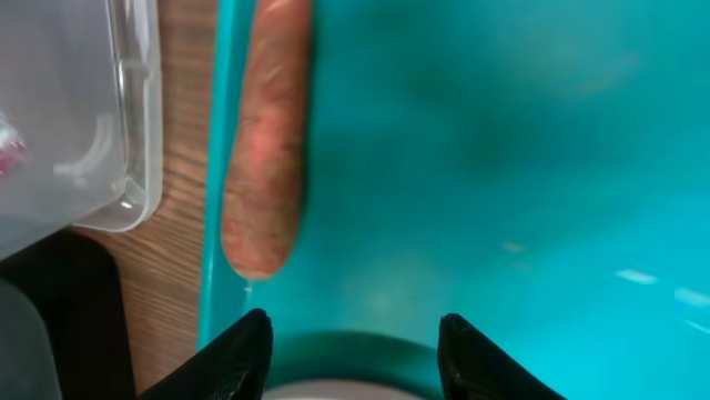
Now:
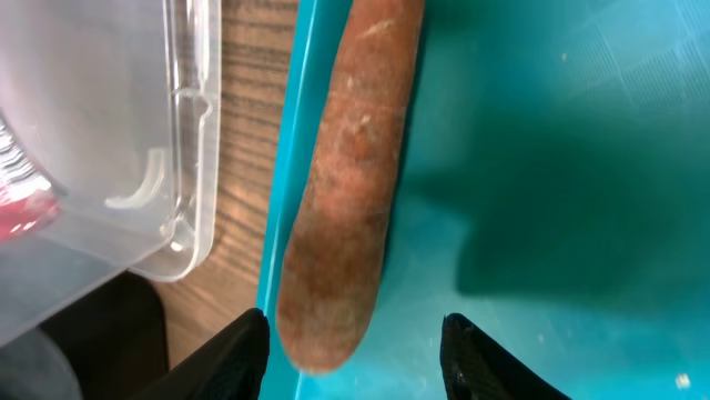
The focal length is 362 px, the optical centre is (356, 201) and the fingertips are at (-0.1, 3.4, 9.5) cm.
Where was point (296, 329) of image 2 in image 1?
[238, 240]
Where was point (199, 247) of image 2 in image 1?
[149, 202]
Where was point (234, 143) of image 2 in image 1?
[174, 107]
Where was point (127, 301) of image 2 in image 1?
[80, 259]
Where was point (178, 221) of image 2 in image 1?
[127, 181]
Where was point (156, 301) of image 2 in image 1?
[109, 261]
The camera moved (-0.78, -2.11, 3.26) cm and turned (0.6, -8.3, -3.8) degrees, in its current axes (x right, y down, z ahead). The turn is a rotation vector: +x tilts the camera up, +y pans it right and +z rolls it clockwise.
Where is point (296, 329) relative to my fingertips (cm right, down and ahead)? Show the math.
Same point in image 1: (238, 240)
Lens distortion: small
Without the rotation = (238, 240) rotated by (-0.6, 8.3, 3.8) degrees = (291, 236)
Disparity in y = 236 − 329 = -93 px
Pixels from centre = 236 − 201 = 35 px
Depth = (focal length × move down − pixels from centre × move ahead) / disparity = (362 × (-2.11) − 35 × 3.26) / (-93) = (-763.82 − 114.1) / (-93) = -877.92 / (-93) = 9.4 cm
Right of the camera = (x − centre x) × depth / focal length = (296 − 356) × 9.4 / 362 = -1.6 cm
Down from the camera = (y − centre y) × depth / focal length = (329 − 201) × 9.4 / 362 = 3.3 cm
From the fingertips = (right, down, depth) − fingertips = (-1.6, 3.3, 9.4) − (-0.1, 3.4, 9.5) = (-1.5, -0.1, -0.1) cm
Between the fingers? yes
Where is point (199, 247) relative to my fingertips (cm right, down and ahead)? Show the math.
Same point in image 1: (149, 202)
Lens distortion: small
Without the rotation = (149, 202) rotated by (-0.6, 8.3, 3.8) degrees = (214, 194)
Disparity in y = 194 − 247 = -53 px
Pixels from centre = 194 − 201 = -7 px
Depth = (focal length × move down − pixels from centre × move ahead) / disparity = (362 × (-2.11) − (-7) × 3.26) / (-53) = (-763.82 − (-22.82)) / (-53) = -741 / (-53) = 14.0 cm
Right of the camera = (x − centre x) × depth / focal length = (199 − 356) × 14.0 / 362 = -6.1 cm
Down from the camera = (y − centre y) × depth / focal length = (247 − 201) × 14.0 / 362 = 1.8 cm
From the fingertips = (right, down, depth) − fingertips = (-6.1, 1.8, 14.0) − (-0.1, 3.4, 9.5) = (-6.0, -1.6, 4.5) cm
Between the fingers? no
